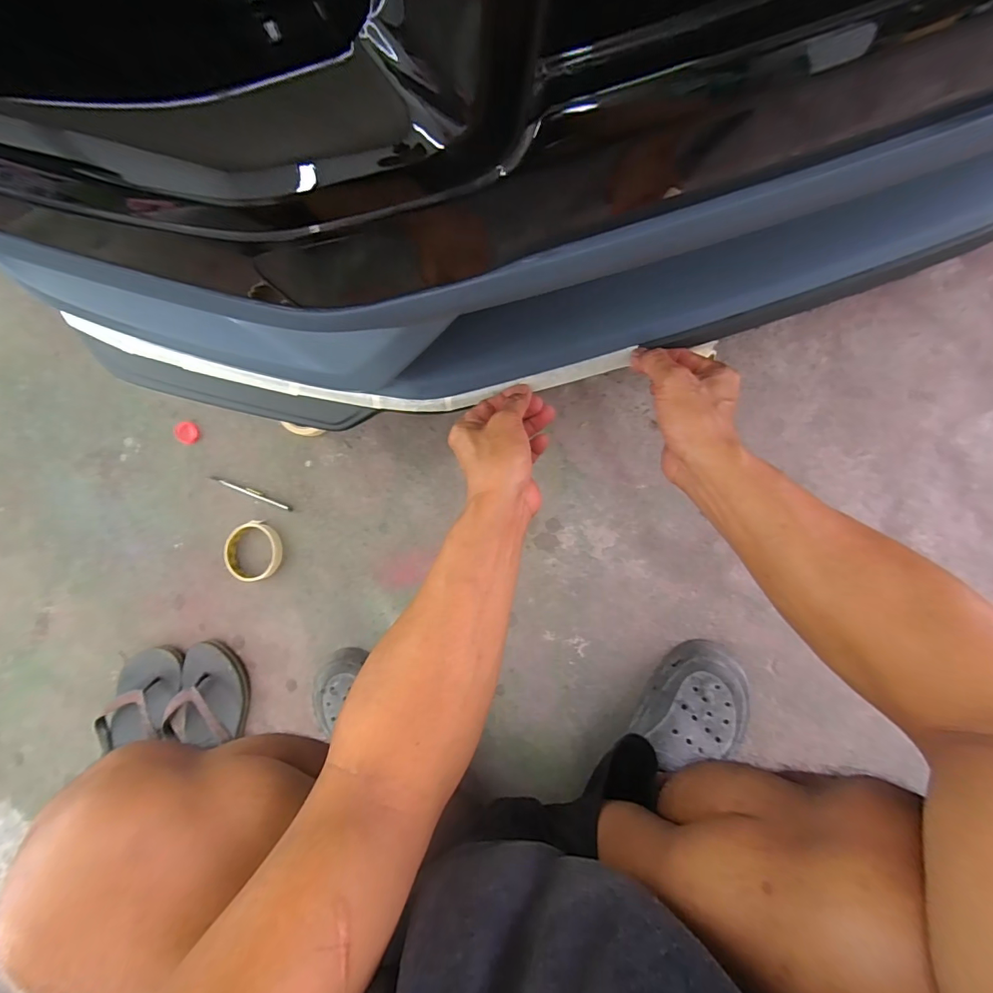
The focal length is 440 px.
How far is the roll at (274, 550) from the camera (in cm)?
66.4
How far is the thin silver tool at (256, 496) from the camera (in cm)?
67.6
